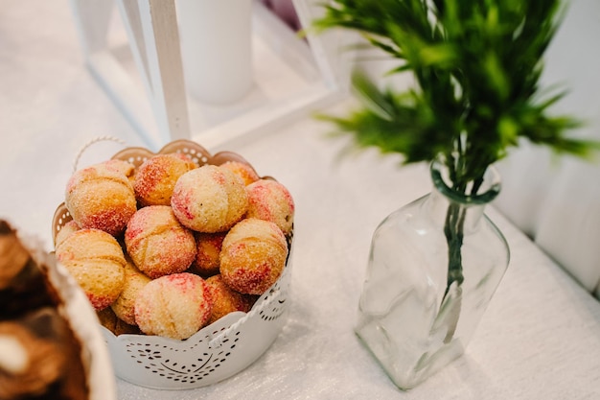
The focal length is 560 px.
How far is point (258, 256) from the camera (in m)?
0.550
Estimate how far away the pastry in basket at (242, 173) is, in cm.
65.1
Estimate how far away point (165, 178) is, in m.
0.594
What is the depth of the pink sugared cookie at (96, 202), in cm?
56.5
